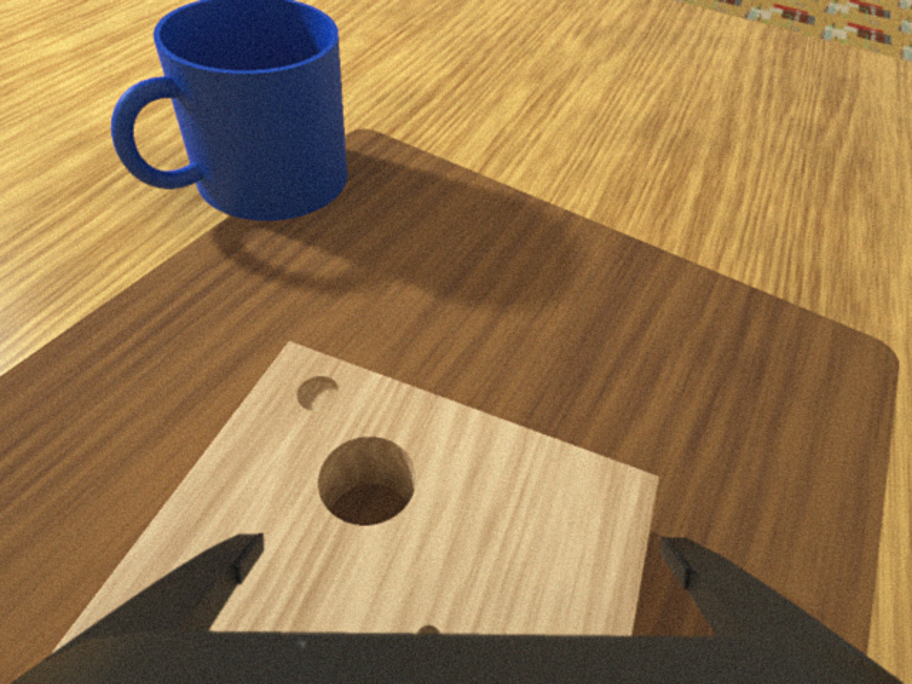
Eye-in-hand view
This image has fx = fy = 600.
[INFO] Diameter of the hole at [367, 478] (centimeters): 3 centimeters
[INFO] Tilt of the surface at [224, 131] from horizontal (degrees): 90 degrees
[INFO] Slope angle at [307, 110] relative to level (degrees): 90 degrees
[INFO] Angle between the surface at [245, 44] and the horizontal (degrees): 90 degrees
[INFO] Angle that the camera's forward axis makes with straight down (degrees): 40 degrees
